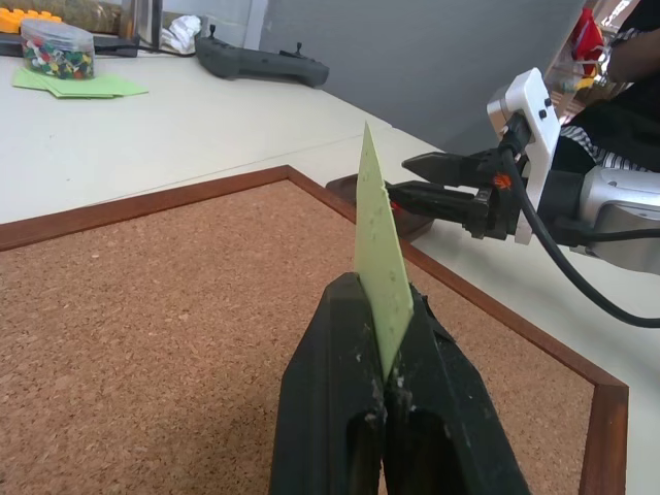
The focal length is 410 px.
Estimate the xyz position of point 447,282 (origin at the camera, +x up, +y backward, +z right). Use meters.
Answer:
(-0.022, -0.277, 0.080)

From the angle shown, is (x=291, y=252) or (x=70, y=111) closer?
(x=291, y=252)

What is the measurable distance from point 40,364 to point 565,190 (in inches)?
11.64

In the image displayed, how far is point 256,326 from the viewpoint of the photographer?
0.20 metres

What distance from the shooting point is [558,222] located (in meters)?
0.27

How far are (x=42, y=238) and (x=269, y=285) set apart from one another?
0.11 metres

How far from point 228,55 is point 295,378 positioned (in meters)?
0.57

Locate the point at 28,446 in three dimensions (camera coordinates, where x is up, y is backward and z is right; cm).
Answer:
(-6.1, -12.6, -9.4)

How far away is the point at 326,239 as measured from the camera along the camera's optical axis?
0.28 m

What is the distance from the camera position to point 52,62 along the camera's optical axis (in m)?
0.39

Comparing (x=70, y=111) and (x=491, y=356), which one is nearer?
(x=491, y=356)

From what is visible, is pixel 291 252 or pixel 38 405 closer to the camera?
pixel 38 405

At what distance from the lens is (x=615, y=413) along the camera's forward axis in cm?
22.1

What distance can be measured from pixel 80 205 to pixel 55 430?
6.02 inches

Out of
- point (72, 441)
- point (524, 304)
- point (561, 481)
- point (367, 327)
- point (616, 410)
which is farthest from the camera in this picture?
point (524, 304)

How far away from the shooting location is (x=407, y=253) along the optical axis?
29.3 centimetres

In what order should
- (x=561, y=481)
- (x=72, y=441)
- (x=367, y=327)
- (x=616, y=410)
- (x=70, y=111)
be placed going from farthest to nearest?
(x=70, y=111) > (x=616, y=410) > (x=561, y=481) > (x=72, y=441) > (x=367, y=327)

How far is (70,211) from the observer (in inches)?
8.64

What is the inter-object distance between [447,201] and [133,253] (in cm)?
20.6

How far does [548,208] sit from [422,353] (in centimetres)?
24.4

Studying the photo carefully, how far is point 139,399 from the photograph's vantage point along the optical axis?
0.15 m

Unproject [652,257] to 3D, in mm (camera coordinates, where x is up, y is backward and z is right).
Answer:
(-4, -245, 197)

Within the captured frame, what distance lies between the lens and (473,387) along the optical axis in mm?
63
